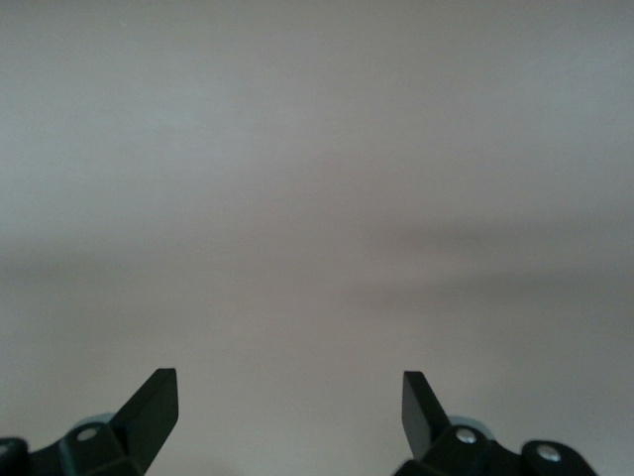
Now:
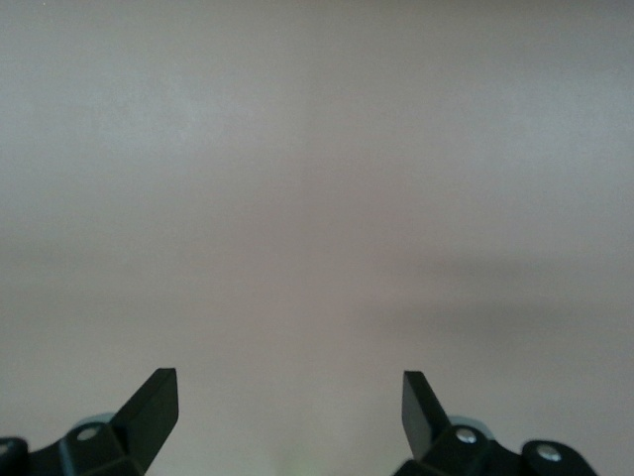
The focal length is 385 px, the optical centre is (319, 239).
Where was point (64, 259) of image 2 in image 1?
[161, 293]
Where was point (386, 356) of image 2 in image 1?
[521, 368]
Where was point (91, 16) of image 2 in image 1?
[171, 27]
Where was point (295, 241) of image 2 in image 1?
[412, 250]
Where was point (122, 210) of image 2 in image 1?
[218, 235]
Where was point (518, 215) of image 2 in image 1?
out of view
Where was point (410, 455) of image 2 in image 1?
on the gripper
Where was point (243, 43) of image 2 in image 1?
[340, 34]
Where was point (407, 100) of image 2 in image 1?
[534, 77]
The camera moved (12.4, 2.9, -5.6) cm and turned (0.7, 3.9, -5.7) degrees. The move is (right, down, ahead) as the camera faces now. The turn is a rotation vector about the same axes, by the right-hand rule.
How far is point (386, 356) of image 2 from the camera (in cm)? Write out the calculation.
Same point in image 1: (521, 368)
Lens distortion: small
Corrected for the turn = (521, 368) rotated by (-0.7, -3.9, 5.7) degrees = (476, 387)
Parallax in x = 476 - 386 = 90 px
Pixels from centre = 476 - 319 = 157 px
Depth = (focal length * move right - pixels from centre * move ahead) / parallax = (385 * 12.4 - 157 * (-5.6)) / 90 = (4774 - (-879.2)) / 90 = 5653.2 / 90 = 62.8 cm
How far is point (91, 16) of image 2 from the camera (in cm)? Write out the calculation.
Same point in image 1: (171, 27)
Lens distortion: small
Corrected for the turn = (171, 27) rotated by (-0.7, -3.9, 5.7) degrees = (164, 12)
Parallax in x = 164 - 91 = 73 px
Pixels from centre = 164 - 319 = -155 px
Depth = (focal length * move right - pixels from centre * move ahead) / parallax = (385 * 12.4 - (-155) * (-5.6)) / 73 = (4774 - 868) / 73 = 3906 / 73 = 53.5 cm
